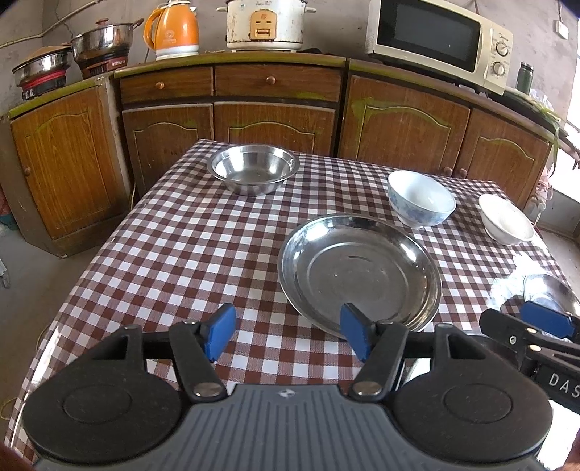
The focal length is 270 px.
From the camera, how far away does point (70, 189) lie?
0.757 m

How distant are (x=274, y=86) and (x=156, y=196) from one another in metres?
0.468

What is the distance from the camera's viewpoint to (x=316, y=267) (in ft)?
1.156

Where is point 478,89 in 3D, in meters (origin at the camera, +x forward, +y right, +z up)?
(0.605, 0.622, 0.516)

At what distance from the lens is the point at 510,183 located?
2.205ft

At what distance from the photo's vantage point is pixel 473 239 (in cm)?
42.9

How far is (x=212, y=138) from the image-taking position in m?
0.777

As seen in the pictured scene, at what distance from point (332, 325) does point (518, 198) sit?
0.922 metres

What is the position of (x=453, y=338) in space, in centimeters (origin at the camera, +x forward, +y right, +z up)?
(7.7, 5.7, -3.2)

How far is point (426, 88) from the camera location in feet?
1.889

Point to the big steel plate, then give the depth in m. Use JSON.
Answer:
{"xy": [358, 268], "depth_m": 0.355}

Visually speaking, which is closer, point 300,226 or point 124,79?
point 300,226

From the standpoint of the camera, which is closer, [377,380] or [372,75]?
[377,380]

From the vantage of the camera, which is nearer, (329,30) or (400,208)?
(400,208)

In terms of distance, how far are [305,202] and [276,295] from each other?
0.203 m

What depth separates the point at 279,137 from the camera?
761 millimetres

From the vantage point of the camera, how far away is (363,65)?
1.881ft

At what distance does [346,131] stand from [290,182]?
0.325m

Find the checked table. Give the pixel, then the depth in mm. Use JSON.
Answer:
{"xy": [189, 246], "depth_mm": 363}
